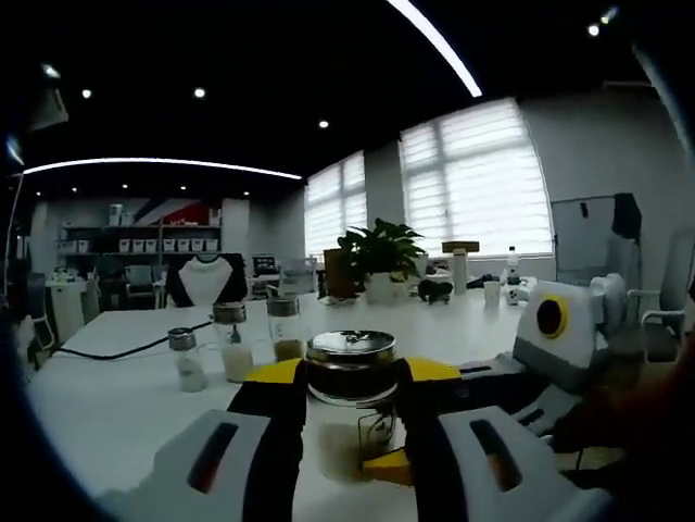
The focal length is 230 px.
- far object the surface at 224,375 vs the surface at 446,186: The surface at 446,186
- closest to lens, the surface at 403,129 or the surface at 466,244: The surface at 466,244
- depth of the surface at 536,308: 12 centimetres
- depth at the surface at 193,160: 268 centimetres
